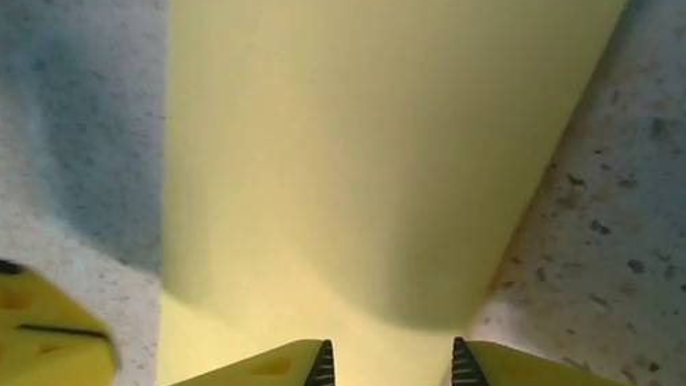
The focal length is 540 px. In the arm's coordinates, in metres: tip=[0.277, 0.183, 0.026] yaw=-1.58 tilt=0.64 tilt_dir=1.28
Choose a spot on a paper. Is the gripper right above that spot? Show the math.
Paper: pixel (356, 133)
Where the gripper would land: (447, 316)
Offset right in the image ≈ -0.020 m
Offset up in the image ≈ 0.035 m
Image right, in the arm's axes = (cos(yaw), sin(yaw)) = (cos(-1.58), sin(-1.58)) = (-0.009, -1.000)
Image up, in the arm's axes = (-sin(yaw), cos(yaw)) = (1.000, -0.009)
Move = offset right × image right + offset up × image up = -0.020 × (-0.009, -1.000) + 0.035 × (1.000, -0.009) = (0.035, 0.020) m
Target = tip + move = (0.277, 0.183) + (0.035, 0.020) = (0.312, 0.203) m
Length of the move = √(0.035² + 0.020²) = 0.040 m
Lined up (within 0.02 m)? 0.040 ≥ 0.02, so no
